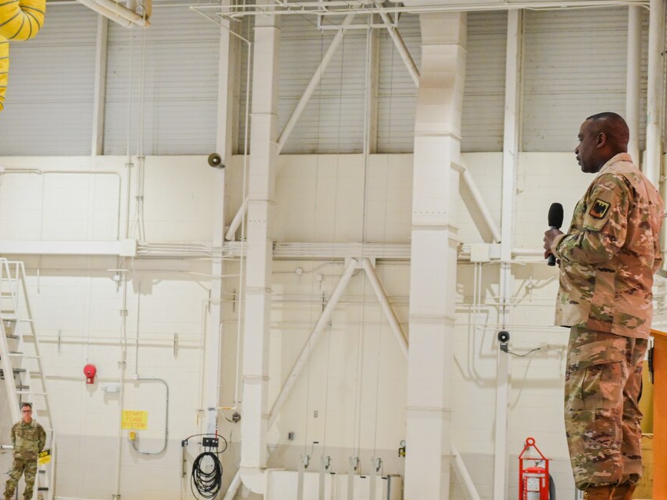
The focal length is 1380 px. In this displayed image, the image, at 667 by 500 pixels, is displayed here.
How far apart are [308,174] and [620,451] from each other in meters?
16.2

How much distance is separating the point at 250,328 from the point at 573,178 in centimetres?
541

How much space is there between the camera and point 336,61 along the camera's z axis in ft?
73.8

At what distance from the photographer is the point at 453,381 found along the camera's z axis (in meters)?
21.3

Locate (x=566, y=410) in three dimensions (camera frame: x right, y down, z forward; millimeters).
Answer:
(1067, 739, 6400)

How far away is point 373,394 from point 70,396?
5.06 metres

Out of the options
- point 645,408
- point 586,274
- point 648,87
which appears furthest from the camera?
point 648,87

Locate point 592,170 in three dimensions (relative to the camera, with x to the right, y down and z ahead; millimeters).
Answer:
(1242, -380, 6783)

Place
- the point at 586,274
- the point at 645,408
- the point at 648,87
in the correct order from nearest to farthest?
1. the point at 586,274
2. the point at 645,408
3. the point at 648,87

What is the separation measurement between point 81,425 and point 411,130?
7.20m

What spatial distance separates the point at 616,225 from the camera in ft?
20.9

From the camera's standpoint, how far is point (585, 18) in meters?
21.3

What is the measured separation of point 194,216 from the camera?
22.7 m

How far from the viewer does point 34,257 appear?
23.2 meters

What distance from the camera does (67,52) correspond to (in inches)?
921

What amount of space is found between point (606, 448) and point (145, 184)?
17.1 meters

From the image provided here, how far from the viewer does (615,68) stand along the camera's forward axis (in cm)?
2111

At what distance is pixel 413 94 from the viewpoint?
72.9ft

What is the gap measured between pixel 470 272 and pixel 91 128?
6844 mm

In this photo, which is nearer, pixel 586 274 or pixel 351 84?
pixel 586 274

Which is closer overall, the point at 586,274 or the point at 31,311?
the point at 586,274

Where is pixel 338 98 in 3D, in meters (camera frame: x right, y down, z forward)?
(0.07, -2.43, 22.53)

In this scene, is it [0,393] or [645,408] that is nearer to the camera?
[645,408]
